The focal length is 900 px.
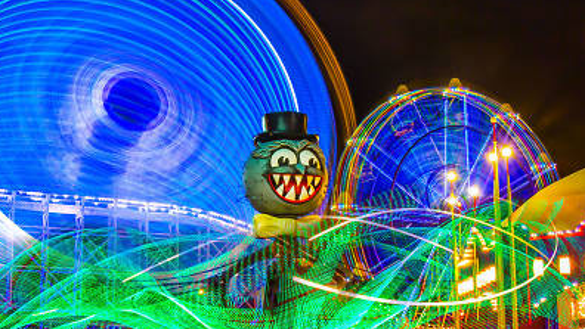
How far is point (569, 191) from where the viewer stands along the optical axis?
38540 mm

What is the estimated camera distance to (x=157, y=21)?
30209mm

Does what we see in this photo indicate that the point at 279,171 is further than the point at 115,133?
No

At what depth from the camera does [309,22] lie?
28.1m

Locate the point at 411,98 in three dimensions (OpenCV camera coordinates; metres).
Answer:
(4.96, -2.77, 37.48)

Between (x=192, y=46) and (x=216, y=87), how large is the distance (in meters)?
1.90

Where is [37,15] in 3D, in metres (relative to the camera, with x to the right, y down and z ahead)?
(-8.46, -4.95, 29.80)

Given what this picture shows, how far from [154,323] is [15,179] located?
1062 inches

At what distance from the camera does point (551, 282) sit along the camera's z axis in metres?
34.8

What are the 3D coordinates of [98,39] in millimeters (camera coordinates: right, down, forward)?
(-6853, -4425, 31660)

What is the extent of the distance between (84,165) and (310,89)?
1580 centimetres

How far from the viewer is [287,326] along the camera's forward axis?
1533 cm

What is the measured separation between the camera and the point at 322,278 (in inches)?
638

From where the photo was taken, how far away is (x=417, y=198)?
3706 cm

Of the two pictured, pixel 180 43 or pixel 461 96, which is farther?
pixel 461 96

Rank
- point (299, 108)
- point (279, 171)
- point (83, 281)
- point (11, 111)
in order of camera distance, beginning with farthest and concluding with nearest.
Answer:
point (11, 111)
point (299, 108)
point (83, 281)
point (279, 171)

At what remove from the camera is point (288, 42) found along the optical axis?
28115mm

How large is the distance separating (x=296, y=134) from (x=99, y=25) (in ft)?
55.6

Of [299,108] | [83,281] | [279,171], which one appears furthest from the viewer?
[299,108]

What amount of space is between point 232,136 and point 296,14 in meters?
7.36

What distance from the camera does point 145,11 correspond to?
30104 millimetres

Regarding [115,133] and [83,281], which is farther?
[115,133]

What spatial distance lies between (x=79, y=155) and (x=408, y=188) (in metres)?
14.1
